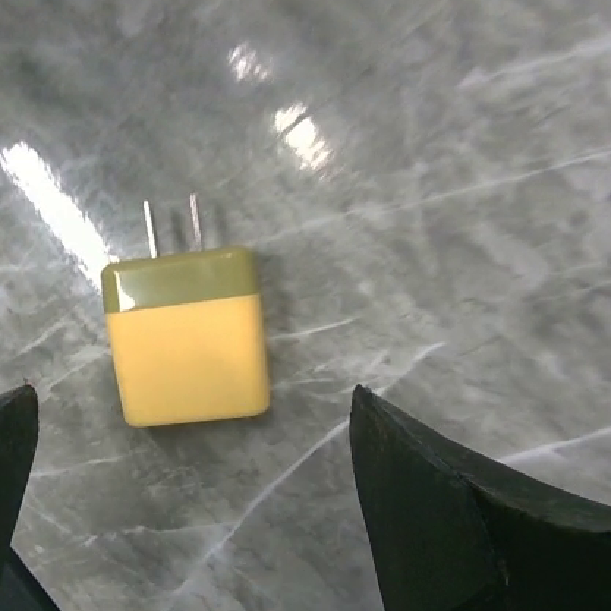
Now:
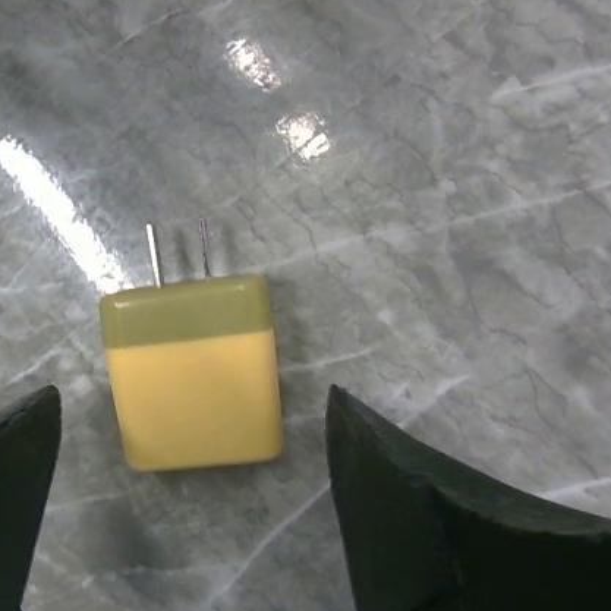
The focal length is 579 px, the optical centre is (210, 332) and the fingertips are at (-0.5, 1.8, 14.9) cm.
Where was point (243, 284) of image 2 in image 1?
[232, 253]
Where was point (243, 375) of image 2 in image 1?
[232, 337]
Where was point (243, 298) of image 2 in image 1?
[232, 265]
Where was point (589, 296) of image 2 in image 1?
[555, 267]
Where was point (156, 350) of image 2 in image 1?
[153, 314]
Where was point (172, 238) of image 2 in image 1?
[168, 217]
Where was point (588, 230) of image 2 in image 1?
[552, 206]
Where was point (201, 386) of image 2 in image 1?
[193, 348]
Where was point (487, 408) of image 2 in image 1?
[461, 373]
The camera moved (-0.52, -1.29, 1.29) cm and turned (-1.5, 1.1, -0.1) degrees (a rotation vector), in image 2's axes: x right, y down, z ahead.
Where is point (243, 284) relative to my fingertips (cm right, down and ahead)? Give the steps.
Match in image 1: (232, 253)
Lens distortion: small
With the camera's turn undone = (232, 253) rotated by (1.5, -1.1, 0.1) degrees = (221, 238)
Disparity in y = 238 − 284 = -46 px
Pixels from centre = 238 − 332 = -94 px
Depth = (focal length × move down − pixels from centre × move ahead) / disparity = (579 × (-1.29) − (-94) × 1.29) / (-46) = (-746.91 − (-121.26)) / (-46) = -625.65 / (-46) = 13.6 cm
Right of the camera = (x − centre x) × depth / focal length = (243 − 210) × 13.6 / 579 = 0.8 cm
Down from the camera = (y − centre y) × depth / focal length = (284 − 332) × 13.6 / 579 = -1.1 cm
From the fingertips = (right, down, depth) − fingertips = (0.8, -1.1, 13.6) − (-0.5, 1.8, 14.9) = (1.3, -2.9, -1.3) cm
If I closed now, would that point be between the fingertips? no
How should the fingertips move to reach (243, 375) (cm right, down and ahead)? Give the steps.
Match in image 1: (232, 337)
Lens distortion: small
With the camera's turn undone = (232, 337) rotated by (1.5, -1.1, 0.1) degrees = (221, 322)
Disparity in y = 322 − 375 = -53 px
Pixels from centre = 322 − 332 = -10 px
Depth = (focal length × move down − pixels from centre × move ahead) / disparity = (579 × (-1.29) − (-10) × 1.29) / (-53) = (-746.91 − (-12.9)) / (-53) = -734.01 / (-53) = 13.8 cm
Right of the camera = (x − centre x) × depth / focal length = (243 − 210) × 13.8 / 579 = 0.8 cm
Down from the camera = (y − centre y) × depth / focal length = (375 − 332) × 13.8 / 579 = 1.0 cm
From the fingertips = (right, down, depth) − fingertips = (0.8, 1.0, 13.8) − (-0.5, 1.8, 14.9) = (1.3, -0.8, -1.1) cm
If I closed now, would that point be between the fingertips? maybe
